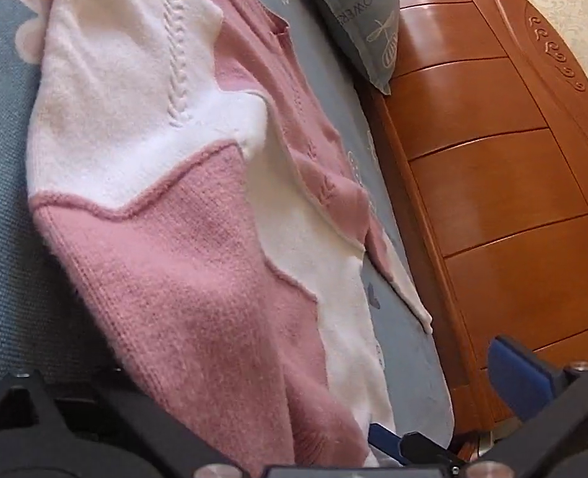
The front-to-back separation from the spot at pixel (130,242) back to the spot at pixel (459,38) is 1071 mm.
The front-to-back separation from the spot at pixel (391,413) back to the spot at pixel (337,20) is 521 mm.
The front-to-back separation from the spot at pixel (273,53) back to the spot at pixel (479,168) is 556 mm.
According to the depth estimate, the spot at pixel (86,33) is 169 mm from the camera.
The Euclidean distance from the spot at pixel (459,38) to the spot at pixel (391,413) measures 1149 mm.
